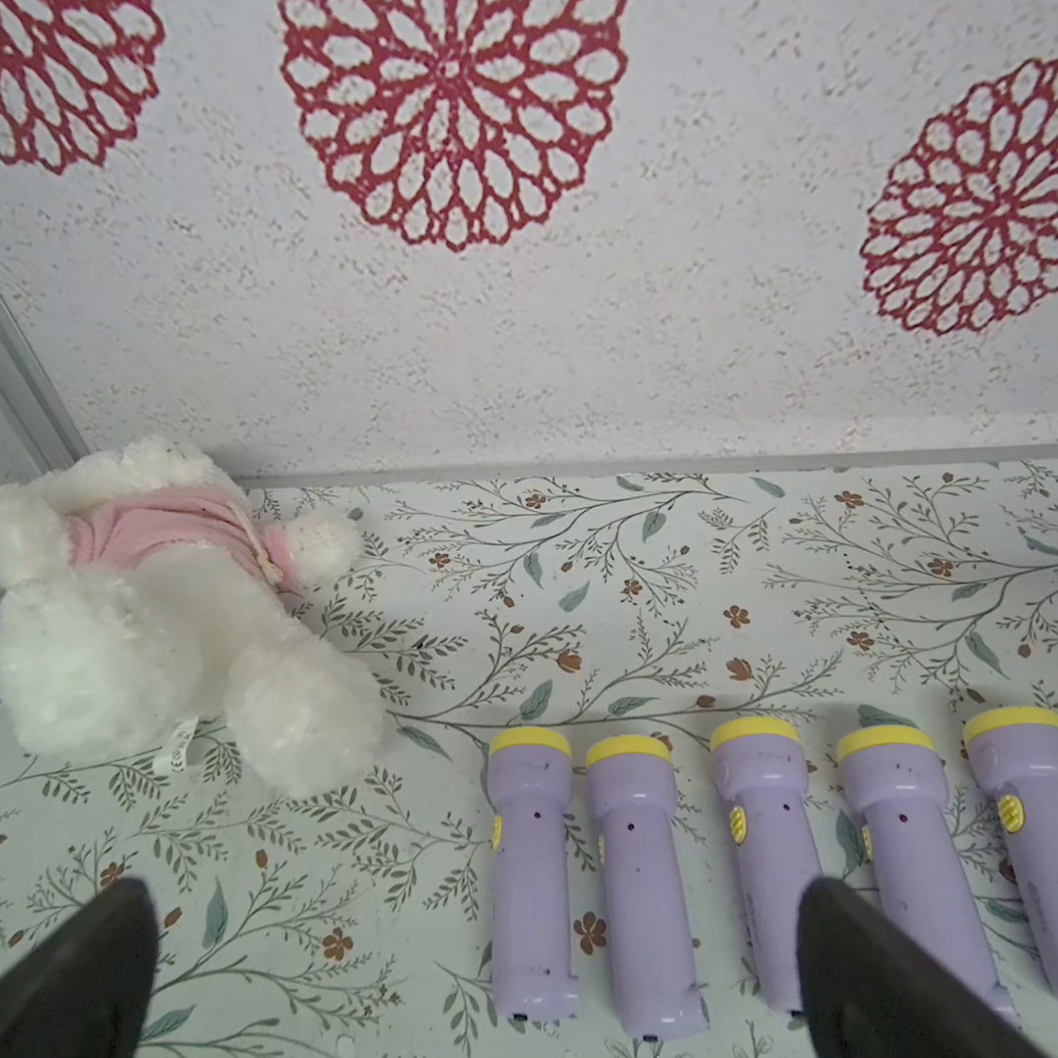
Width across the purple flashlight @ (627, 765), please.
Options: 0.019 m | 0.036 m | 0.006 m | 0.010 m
0.036 m
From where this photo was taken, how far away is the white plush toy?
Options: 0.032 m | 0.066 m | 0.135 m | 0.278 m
0.278 m
